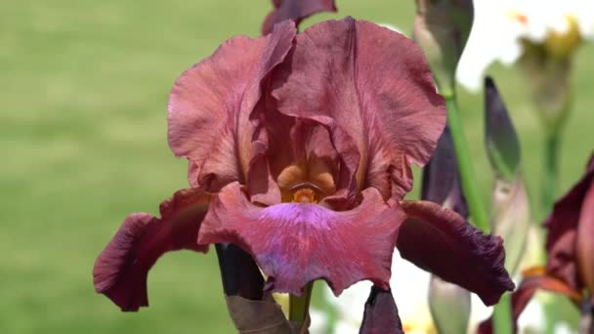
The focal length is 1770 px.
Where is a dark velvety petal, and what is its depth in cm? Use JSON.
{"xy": [308, 239], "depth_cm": 53.9}
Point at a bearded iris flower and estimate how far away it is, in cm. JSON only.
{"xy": [308, 167], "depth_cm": 60.4}
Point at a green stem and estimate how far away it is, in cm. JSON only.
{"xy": [466, 166], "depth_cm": 64.9}
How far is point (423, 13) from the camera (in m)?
0.666
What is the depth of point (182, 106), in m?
0.582
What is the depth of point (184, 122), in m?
0.582
